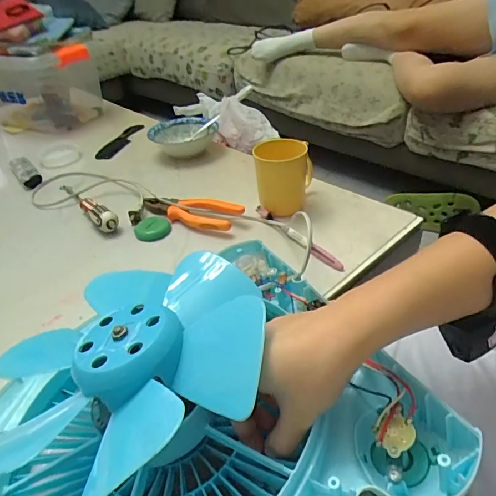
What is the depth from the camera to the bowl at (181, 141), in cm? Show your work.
Edges: (147, 134), (217, 130)
True size parallel to the image plane ≈ 15.8 cm
Apparent size = √((217 − 147)² + (134 − 130)²) = 70 px
Focal length ≈ 410 px
Depth = focal length × true size / apparent size = 410 × 15.8 / 70 = 92.5 cm
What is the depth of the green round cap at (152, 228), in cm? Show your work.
Edges: (133, 228), (171, 228)
True size parallel to the image plane ≈ 6.1 cm
Apparent size = 171 − 133 = 38 px
Depth = focal length × true size / apparent size = 410 × 6.1 / 38 = 65.8 cm
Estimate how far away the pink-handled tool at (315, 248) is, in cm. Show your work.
Edges: (286, 228), (344, 270)
True size parallel to the image plane ≈ 10.4 cm
Apparent size = √((344 − 286)² + (270 − 228)²) = 72 px
Depth = focal length × true size / apparent size = 410 × 10.4 / 72 = 59.2 cm
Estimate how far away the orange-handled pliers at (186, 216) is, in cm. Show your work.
Edges: (143, 206), (243, 213)
True size parallel to the image plane ≈ 16.8 cm
Apparent size = √((243 − 143)² + (213 − 206)²) = 100 px
Depth = focal length × true size / apparent size = 410 × 16.8 / 100 = 68.9 cm
